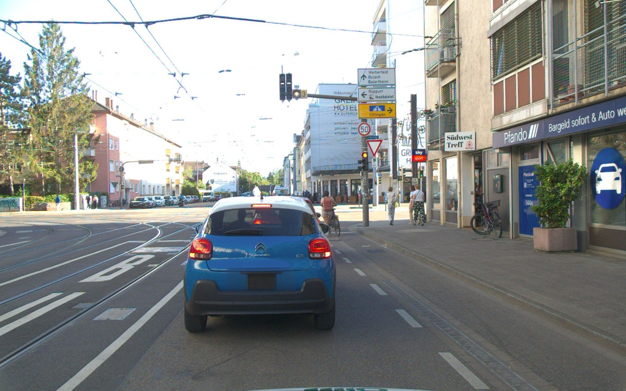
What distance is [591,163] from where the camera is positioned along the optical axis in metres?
11.4

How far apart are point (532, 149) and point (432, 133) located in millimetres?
6113

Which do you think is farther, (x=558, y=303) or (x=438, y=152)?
(x=438, y=152)

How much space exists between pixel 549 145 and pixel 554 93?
1.79 metres

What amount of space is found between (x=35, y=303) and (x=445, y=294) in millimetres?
5979

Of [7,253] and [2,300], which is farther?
[7,253]

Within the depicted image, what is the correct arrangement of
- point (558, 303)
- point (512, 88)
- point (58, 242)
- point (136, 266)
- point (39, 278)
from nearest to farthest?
1. point (558, 303)
2. point (39, 278)
3. point (136, 266)
4. point (512, 88)
5. point (58, 242)

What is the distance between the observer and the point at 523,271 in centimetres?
907

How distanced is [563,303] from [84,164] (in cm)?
6247

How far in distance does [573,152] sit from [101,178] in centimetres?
6590

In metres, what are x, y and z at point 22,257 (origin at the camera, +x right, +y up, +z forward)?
(-7.48, -1.58, 13.31)

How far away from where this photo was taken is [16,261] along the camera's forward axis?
1241 cm

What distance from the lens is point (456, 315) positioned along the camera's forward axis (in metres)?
6.87

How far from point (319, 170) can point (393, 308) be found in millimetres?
67279

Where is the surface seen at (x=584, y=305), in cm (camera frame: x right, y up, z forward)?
(336, -136, 663)

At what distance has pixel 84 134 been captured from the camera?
59.8 meters

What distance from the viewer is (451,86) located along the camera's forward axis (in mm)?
20290

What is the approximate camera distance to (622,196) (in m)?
10.4

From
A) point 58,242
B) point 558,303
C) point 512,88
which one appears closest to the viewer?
point 558,303

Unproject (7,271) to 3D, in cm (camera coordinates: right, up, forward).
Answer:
(-638, -156, 1082)

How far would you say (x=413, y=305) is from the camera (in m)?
7.48

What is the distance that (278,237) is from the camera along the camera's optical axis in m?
5.64

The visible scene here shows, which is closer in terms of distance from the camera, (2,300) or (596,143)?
(2,300)
